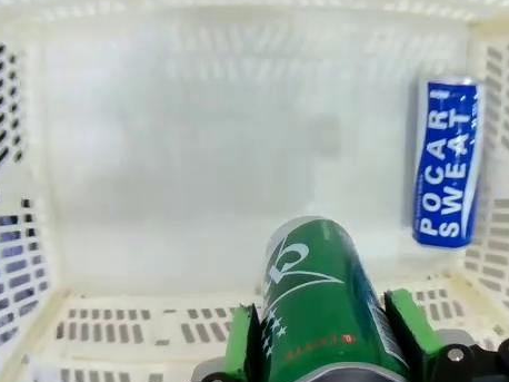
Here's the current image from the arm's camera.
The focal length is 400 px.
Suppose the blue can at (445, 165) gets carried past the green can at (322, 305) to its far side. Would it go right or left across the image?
left
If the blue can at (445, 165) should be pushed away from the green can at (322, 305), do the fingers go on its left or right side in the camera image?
left
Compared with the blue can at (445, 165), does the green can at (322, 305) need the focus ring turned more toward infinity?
no
